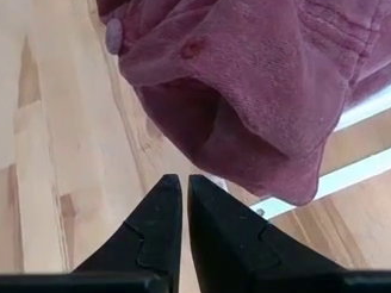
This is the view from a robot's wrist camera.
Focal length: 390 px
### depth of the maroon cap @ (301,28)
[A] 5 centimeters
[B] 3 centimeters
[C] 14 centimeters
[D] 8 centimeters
[C]

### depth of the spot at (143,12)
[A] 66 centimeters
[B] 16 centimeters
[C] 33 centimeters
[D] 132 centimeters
[B]

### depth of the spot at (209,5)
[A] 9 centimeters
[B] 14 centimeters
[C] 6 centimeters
[B]

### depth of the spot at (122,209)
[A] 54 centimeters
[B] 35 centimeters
[B]

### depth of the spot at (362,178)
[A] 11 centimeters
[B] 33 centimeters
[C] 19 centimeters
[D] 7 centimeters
[B]

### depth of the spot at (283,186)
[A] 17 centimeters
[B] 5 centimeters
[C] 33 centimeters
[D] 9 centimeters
[A]

